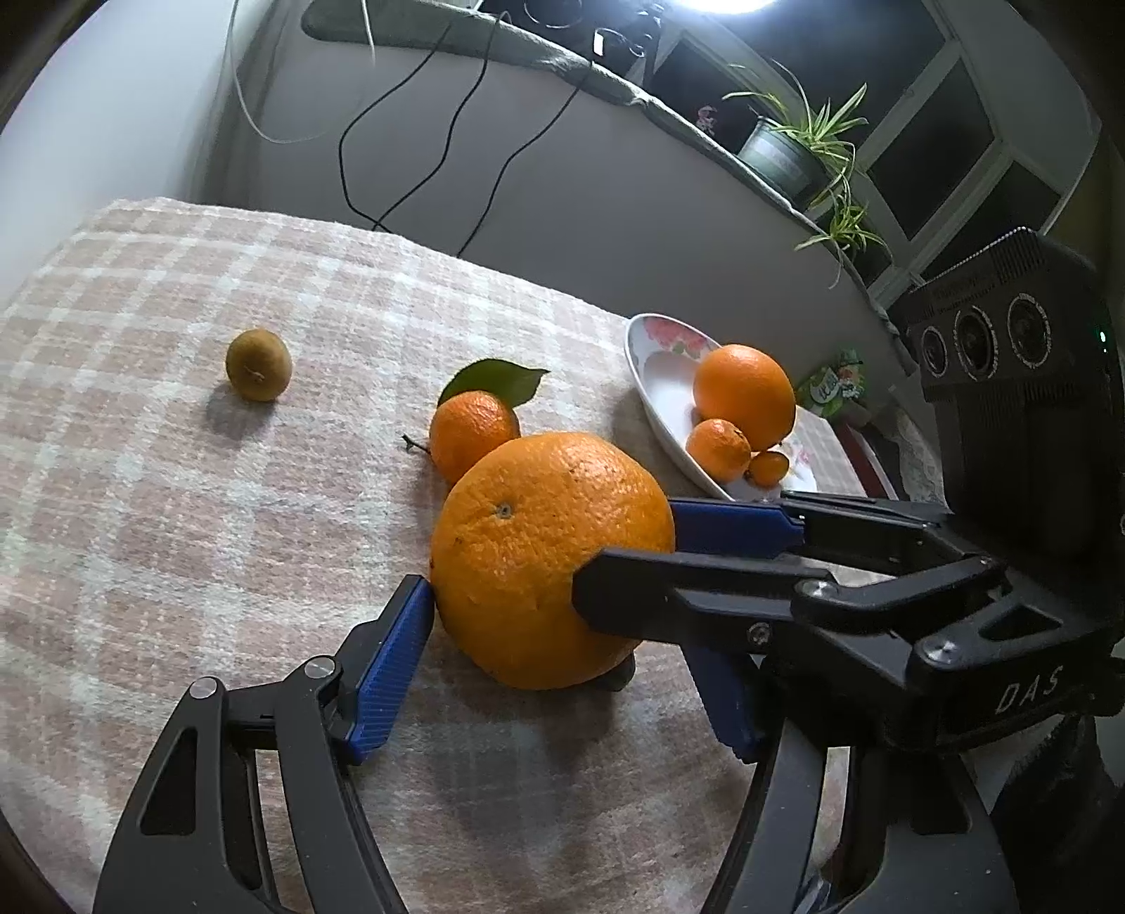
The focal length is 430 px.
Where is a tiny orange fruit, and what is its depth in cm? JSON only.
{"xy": [716, 446], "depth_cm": 22.8}
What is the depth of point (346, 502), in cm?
14.0
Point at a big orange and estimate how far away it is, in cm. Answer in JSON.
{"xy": [541, 503], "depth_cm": 10.4}
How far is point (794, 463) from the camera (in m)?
0.29
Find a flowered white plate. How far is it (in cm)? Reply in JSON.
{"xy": [666, 350], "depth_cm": 29.4}
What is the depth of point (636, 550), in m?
0.08
